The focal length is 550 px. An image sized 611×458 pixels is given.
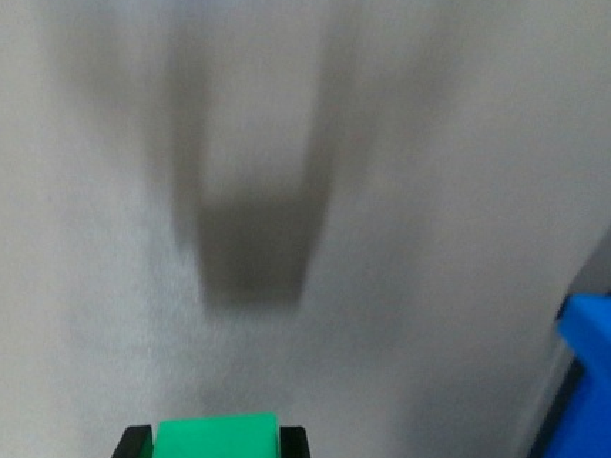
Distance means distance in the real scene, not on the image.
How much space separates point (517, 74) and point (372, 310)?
100mm

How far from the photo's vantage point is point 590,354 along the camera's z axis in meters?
0.214

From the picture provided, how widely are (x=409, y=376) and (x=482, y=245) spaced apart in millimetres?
66

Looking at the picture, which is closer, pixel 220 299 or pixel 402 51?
pixel 402 51

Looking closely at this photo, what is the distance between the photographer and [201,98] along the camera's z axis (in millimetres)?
181

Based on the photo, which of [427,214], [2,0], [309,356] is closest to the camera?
[2,0]

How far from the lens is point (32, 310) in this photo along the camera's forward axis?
0.209 m

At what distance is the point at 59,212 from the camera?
193mm

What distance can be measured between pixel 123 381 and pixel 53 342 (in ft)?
0.112

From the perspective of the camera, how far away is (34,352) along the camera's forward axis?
0.218 meters

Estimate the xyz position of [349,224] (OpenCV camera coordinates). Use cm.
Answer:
(1.6, -0.2, 20.6)

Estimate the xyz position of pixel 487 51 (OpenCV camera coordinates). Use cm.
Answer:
(5.8, -5.6, 18.4)

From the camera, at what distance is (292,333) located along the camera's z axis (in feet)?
0.740

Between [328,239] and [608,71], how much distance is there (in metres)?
0.107

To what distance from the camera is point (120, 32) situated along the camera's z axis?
170mm

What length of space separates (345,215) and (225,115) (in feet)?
0.185

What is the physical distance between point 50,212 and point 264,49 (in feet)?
0.313

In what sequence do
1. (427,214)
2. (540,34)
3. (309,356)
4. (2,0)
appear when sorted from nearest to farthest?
(2,0) → (540,34) → (427,214) → (309,356)

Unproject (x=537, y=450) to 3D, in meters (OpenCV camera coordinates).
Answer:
(0.109, 0.105, 0.266)

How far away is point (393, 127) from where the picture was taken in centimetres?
19.2

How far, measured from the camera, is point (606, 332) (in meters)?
0.208

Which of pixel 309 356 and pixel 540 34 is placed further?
pixel 309 356
